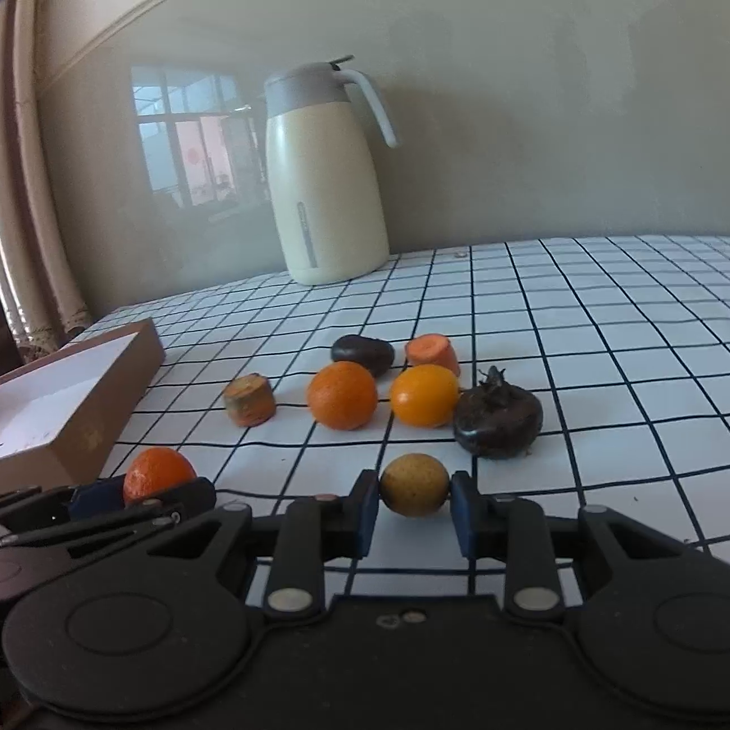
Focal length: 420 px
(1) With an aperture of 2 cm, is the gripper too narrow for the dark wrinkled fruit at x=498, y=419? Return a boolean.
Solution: True
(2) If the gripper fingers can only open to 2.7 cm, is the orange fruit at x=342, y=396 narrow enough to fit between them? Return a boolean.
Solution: False
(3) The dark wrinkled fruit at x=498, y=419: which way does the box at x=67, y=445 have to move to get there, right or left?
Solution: Right
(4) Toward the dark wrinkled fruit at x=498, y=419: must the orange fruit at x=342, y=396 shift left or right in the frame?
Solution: Right
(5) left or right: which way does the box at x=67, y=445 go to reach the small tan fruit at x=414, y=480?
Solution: Right
